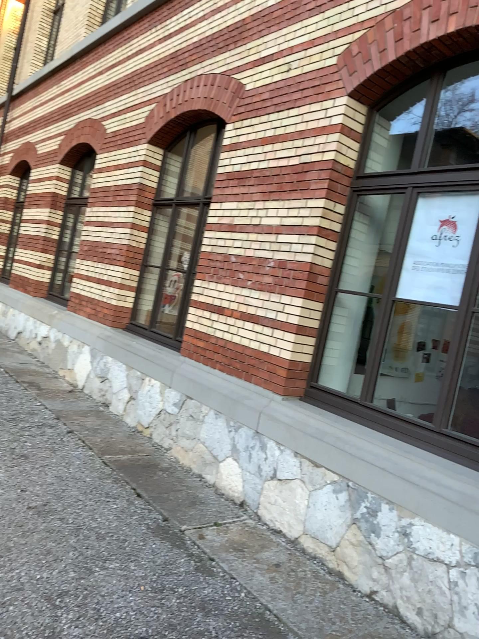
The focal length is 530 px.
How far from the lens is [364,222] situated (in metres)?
4.30

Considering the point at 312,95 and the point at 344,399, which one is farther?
the point at 312,95

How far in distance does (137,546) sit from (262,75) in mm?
4011

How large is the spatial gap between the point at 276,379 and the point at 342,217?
53.7 inches

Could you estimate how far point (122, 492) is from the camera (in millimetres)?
3961

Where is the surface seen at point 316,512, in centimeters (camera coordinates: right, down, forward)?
(52, 131, 348)

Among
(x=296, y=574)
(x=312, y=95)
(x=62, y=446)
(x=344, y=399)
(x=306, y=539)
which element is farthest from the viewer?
(x=62, y=446)

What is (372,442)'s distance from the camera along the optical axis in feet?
11.0

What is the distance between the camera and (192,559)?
10.4 ft

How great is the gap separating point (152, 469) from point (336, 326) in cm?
198

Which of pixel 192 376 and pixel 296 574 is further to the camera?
pixel 192 376

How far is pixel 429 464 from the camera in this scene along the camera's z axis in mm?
3031

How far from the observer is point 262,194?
15.0 feet

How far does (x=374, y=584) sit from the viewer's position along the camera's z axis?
10.1 ft

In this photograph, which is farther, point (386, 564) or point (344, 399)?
point (344, 399)

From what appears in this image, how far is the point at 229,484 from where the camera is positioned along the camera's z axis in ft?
13.8

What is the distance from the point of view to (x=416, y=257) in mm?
3668

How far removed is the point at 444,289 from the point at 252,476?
197 cm

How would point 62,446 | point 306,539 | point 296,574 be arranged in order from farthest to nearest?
point 62,446, point 306,539, point 296,574

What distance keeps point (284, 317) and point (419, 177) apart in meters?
1.42

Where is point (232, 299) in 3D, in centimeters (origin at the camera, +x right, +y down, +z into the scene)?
(-6, -12, 469)

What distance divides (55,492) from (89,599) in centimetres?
128

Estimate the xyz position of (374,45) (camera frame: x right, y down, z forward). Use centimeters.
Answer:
(98, -194, 383)
